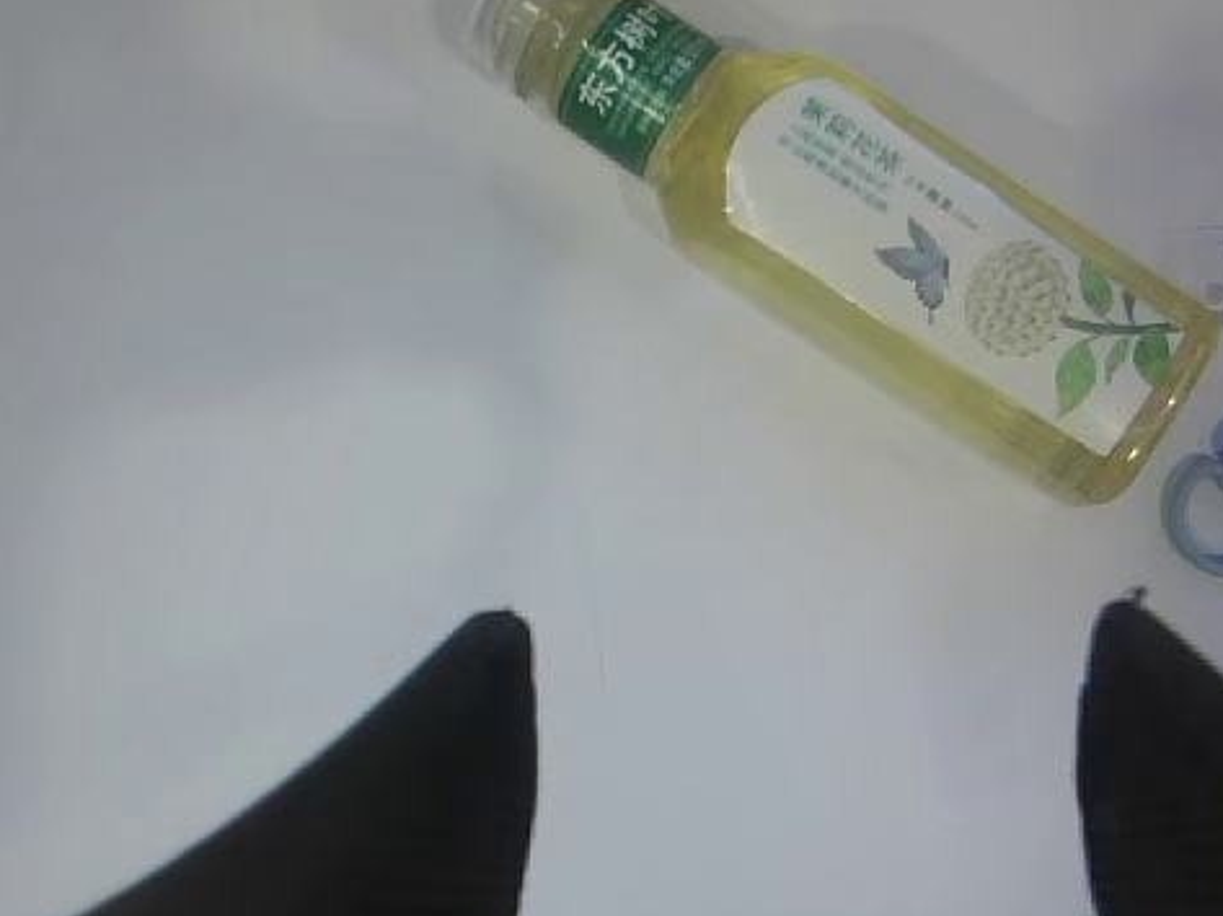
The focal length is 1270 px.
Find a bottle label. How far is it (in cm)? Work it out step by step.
Pixel: (831, 185)
Edge pixels: (745, 126), (1147, 394)
Size in the image = sqrt((1147 - 745)^2 + (394 - 126)^2) = 483 px
Real size ≈ 11.8 cm
Distance from the camera = focal length * real size / size in the image = 1270 * 11.8 / 483 = 31.0 cm
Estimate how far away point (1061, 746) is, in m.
0.36
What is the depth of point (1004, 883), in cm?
36.0
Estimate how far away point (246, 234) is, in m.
0.36
